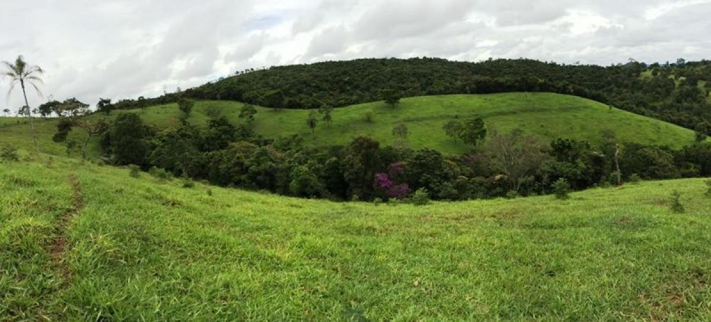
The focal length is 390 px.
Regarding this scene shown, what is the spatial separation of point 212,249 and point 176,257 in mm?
763

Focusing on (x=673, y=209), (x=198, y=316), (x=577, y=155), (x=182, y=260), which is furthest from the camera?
(x=577, y=155)

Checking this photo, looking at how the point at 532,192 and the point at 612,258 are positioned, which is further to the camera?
the point at 532,192

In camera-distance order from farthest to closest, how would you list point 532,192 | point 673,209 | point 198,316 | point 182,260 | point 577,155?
point 577,155 > point 532,192 > point 673,209 > point 182,260 > point 198,316

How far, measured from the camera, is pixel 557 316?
223 inches

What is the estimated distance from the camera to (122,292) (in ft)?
16.1

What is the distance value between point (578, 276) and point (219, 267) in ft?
20.7

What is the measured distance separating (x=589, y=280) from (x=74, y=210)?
986 cm

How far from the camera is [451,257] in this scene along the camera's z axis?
27.2 feet

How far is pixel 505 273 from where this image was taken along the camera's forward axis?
7262 mm

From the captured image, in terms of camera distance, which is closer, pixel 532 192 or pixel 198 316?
pixel 198 316

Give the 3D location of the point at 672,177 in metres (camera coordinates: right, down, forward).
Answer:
(45.18, 2.28, 56.22)

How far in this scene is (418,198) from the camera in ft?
77.9

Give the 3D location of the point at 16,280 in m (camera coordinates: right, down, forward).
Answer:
(-4.19, 1.47, 4.88)

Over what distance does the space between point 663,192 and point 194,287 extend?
80.7ft

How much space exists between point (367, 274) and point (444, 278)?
54.2 inches

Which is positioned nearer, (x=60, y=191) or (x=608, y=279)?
(x=608, y=279)

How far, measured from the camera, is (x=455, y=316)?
5566 mm

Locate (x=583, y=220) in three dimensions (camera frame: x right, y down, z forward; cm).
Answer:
(679, 176, 1172)

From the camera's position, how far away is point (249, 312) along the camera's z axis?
17.0 ft

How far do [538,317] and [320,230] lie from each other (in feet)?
19.5

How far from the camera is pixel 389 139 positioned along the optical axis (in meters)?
74.3

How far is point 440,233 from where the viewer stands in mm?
10594
